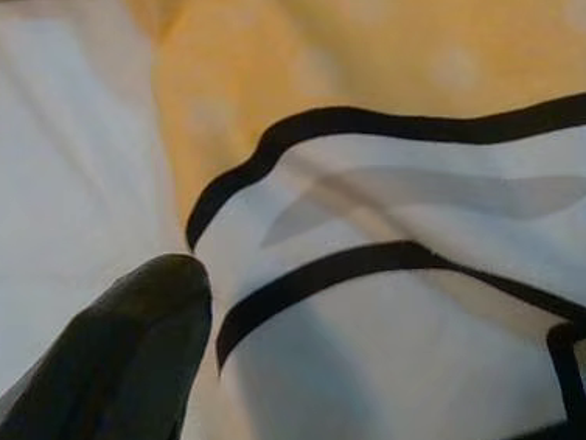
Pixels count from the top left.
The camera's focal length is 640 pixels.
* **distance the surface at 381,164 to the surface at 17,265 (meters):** 0.12
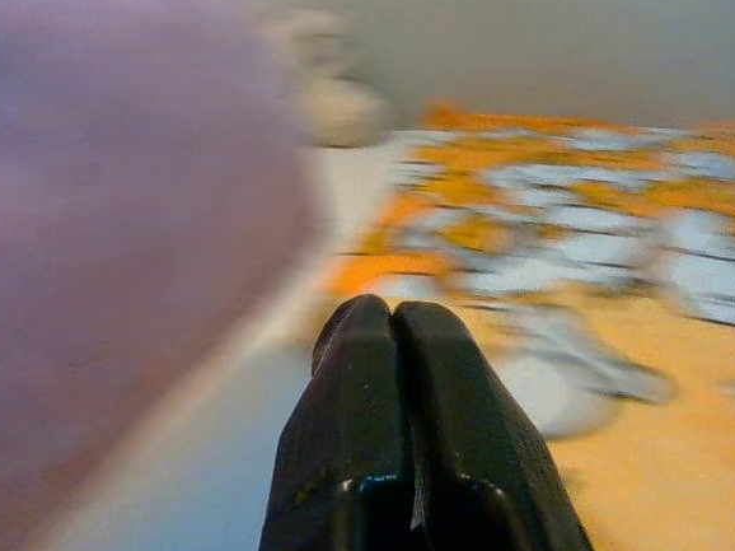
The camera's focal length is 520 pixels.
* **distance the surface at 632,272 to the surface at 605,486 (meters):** 0.36
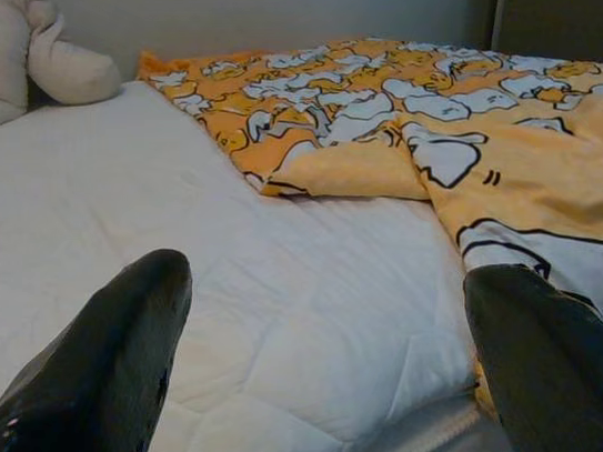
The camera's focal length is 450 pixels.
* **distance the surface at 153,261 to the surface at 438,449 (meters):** 0.41
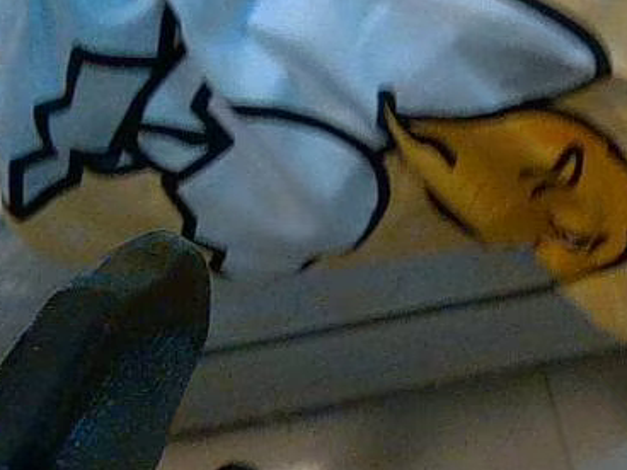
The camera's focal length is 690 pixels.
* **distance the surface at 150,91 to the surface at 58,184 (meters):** 0.06
